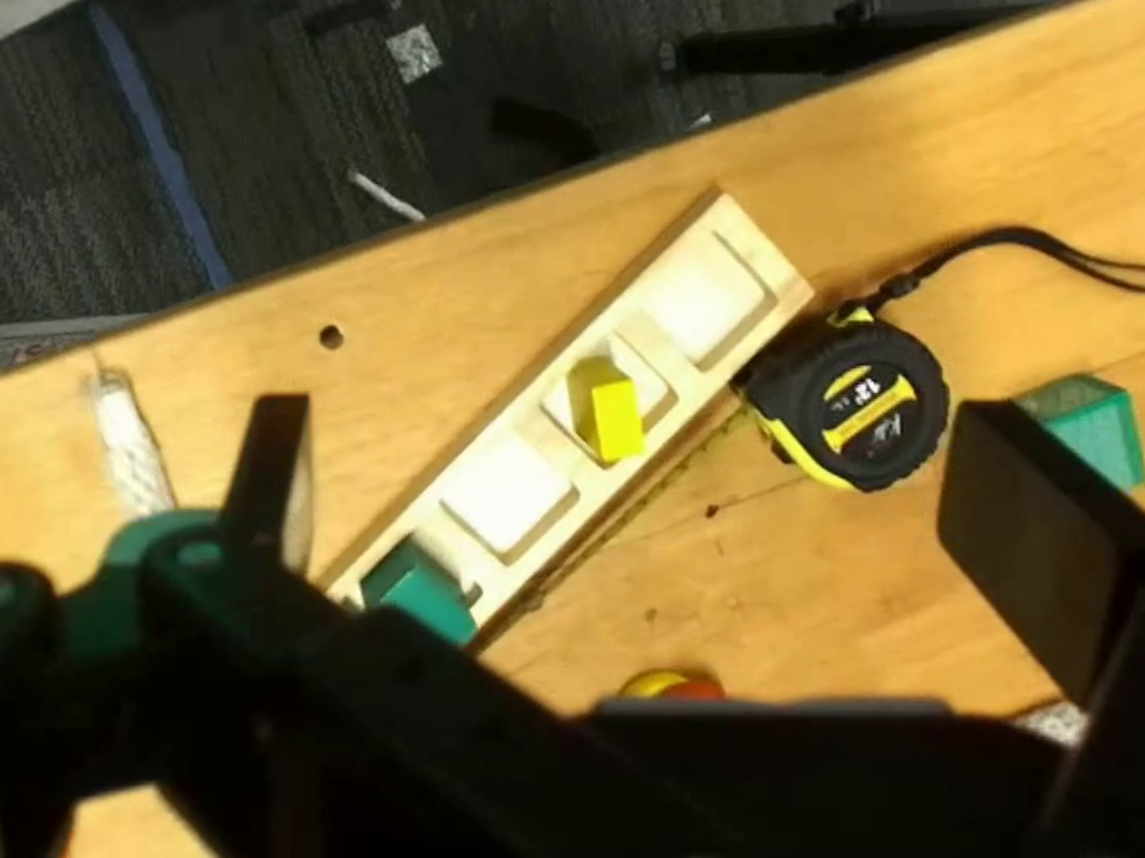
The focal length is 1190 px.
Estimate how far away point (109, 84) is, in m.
1.23
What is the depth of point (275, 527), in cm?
12.4
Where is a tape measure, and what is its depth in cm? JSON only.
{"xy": [848, 395], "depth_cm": 43.0}
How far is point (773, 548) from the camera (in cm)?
46.3
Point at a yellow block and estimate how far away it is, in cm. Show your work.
Position in the image: (604, 391)
Edge pixels: (594, 358), (617, 459)
Size in pixels = √((617 - 594)² + (459 - 358)²) = 104 px
Real size ≈ 3.8 cm
Depth = focal length · real size / size in pixels = 1190 · 3.8 / 104 = 43.5 cm
